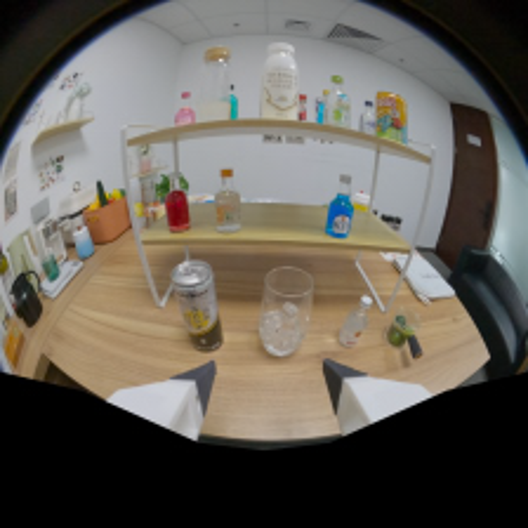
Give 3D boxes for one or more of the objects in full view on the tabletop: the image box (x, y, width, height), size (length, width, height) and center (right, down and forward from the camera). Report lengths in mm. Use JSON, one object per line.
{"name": "silver beverage can", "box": [172, 259, 52, 92], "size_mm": [51, 49, 145], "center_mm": [-91, 74, 283]}
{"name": "glass with ice", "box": [259, 266, 55, 90], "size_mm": [67, 64, 135], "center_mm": [30, 81, 288]}

